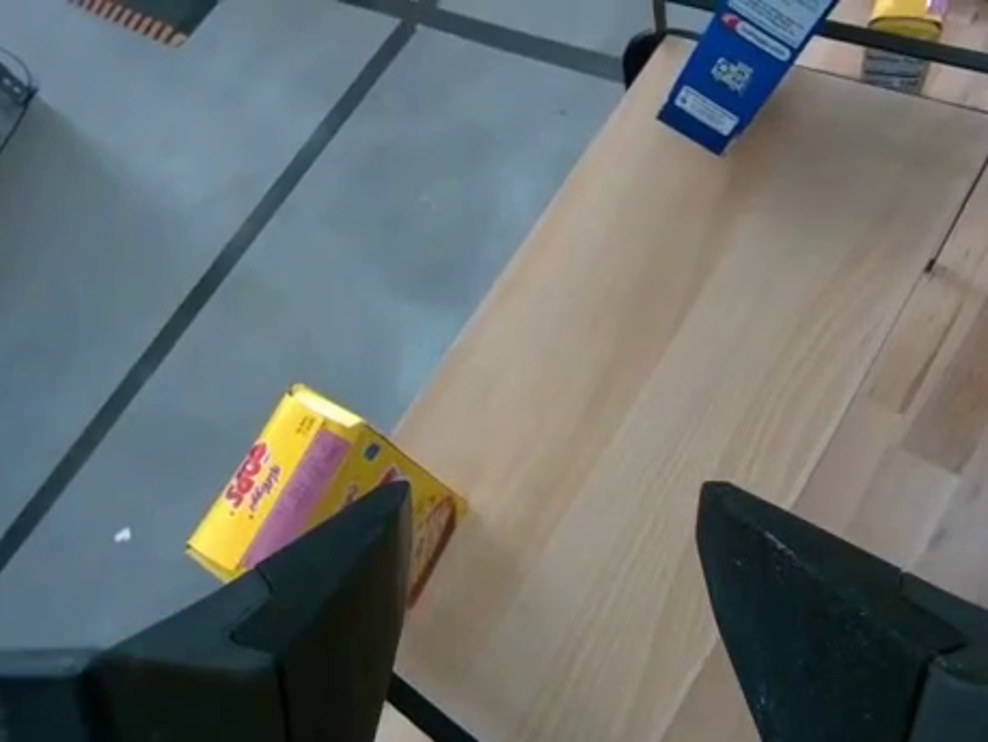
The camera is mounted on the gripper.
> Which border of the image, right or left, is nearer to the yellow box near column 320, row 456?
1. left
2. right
1
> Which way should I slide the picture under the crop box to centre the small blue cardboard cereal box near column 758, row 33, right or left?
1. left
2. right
1
